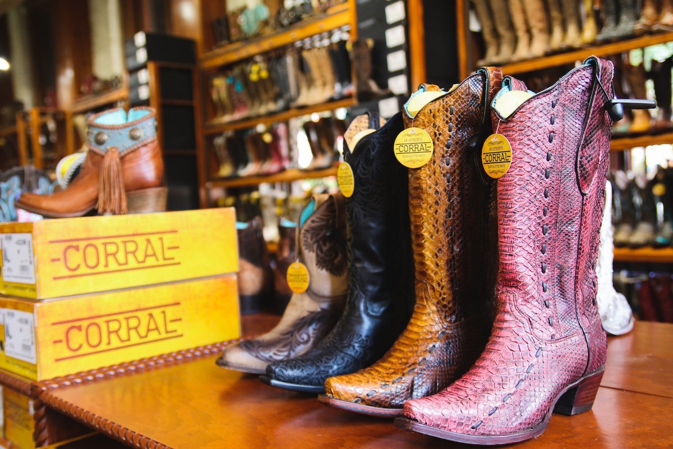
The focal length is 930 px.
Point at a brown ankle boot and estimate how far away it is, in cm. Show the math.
Pixel: (111, 170)
Endpoints: (45, 216), (155, 135)
Apparent span = sqrt((155 - 45)^2 + (216 - 135)^2) = 137 px
Actual span: about 21.9 cm
Distance from the camera = focal length * actual span / apparent span = 930 * 21.9 / 137 = 148.7 cm
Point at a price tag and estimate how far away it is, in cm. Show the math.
Pixel: (19, 336)
Endpoints: (14, 310), (26, 361)
Apparent span = sqrt((26 - 14)^2 + (361 - 310)^2) = 52 px
Actual span: about 7.5 cm
Distance from the camera = focal length * actual span / apparent span = 930 * 7.5 / 52 = 134.1 cm
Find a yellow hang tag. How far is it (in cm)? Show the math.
Pixel: (496, 155)
Endpoints: (495, 178), (497, 134)
Apparent span = sqrt((497 - 495)^2 + (178 - 134)^2) = 44 px
Actual span: about 4.8 cm
Distance from the camera = focal length * actual span / apparent span = 930 * 4.8 / 44 = 101.5 cm
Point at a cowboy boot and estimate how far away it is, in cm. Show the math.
Pixel: (438, 261)
Endpoints: (398, 415), (482, 70)
Apparent span = sqrt((482 - 398)^2 + (415 - 70)^2) = 355 px
Actual span: about 40.3 cm
Distance from the camera = focal length * actual span / apparent span = 930 * 40.3 / 355 = 105.6 cm
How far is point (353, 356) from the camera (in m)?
1.139
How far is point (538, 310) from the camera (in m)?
1.004
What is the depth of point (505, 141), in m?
0.990
